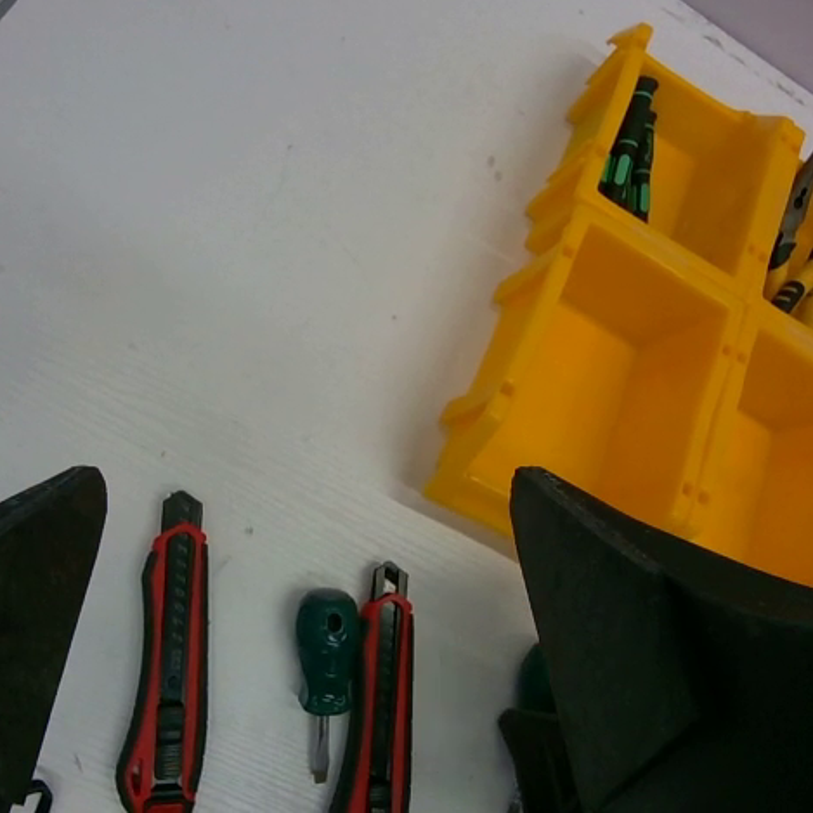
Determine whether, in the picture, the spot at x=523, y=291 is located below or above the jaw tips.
above
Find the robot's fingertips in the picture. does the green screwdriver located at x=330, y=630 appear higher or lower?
lower
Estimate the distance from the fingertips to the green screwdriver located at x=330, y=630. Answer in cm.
20.5
